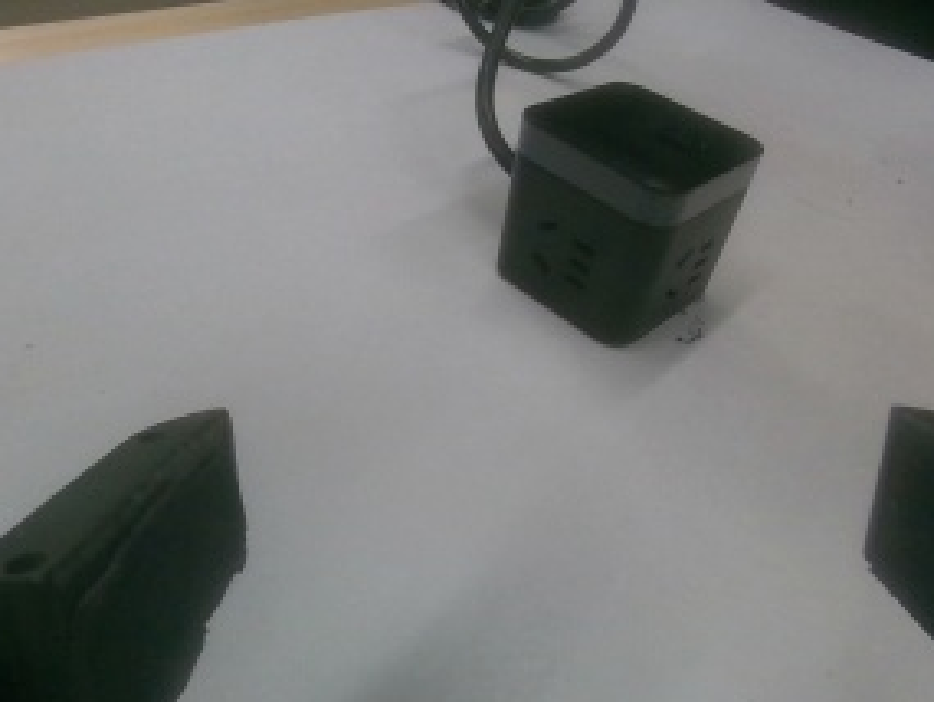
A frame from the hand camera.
the black cube power socket located at 630,168 width: 7 cm.
